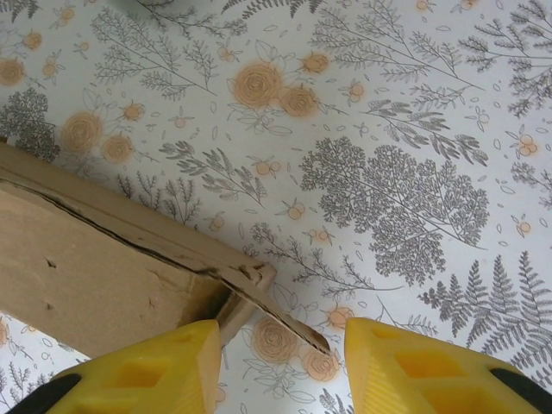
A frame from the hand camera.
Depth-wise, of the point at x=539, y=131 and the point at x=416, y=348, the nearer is the point at x=416, y=348.
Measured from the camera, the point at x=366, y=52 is 30 centimetres away.
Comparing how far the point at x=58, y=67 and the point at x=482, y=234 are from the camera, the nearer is the point at x=482, y=234.
